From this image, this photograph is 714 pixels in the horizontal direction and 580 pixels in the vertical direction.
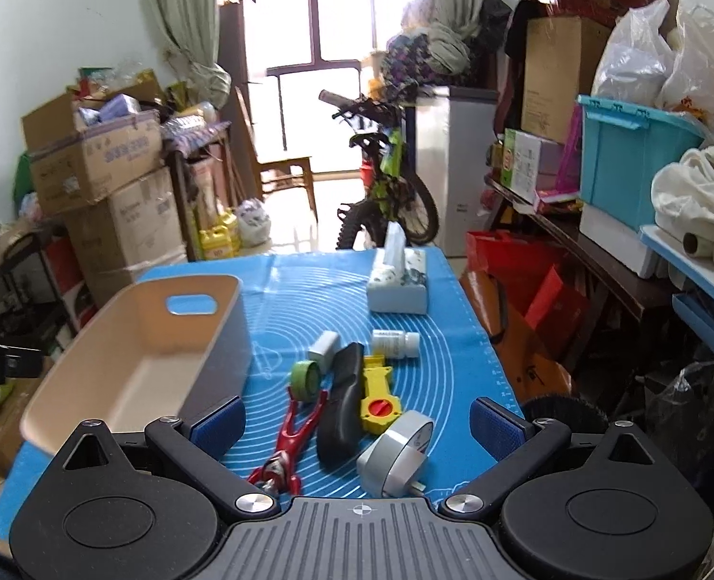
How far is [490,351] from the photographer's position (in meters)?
0.467

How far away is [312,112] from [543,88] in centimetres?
257.4

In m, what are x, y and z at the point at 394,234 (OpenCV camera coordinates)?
(0.059, -0.089, 0.568)

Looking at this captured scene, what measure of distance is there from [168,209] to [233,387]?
1.158m

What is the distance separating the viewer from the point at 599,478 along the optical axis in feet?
0.173

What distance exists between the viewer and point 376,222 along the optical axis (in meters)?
1.075

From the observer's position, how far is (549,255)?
106.2 centimetres

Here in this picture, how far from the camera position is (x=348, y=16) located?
8.184 feet

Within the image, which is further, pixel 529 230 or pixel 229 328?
pixel 529 230

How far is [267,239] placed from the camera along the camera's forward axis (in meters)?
2.051

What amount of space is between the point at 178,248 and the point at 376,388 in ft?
4.088

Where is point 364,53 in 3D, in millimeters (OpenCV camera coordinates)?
(54, -2129, 2687)

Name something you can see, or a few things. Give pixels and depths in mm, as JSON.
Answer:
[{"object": "bicycle", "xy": [388, 183], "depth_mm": 1185}, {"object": "white appliance", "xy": [454, 164], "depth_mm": 1494}, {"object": "teal plastic crate", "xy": [626, 160], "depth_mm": 566}]

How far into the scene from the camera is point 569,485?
0.052 metres

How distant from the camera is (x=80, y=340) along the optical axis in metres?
0.341

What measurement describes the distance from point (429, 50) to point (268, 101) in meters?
1.683

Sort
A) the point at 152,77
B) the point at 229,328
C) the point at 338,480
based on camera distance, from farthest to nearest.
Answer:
the point at 152,77 → the point at 229,328 → the point at 338,480
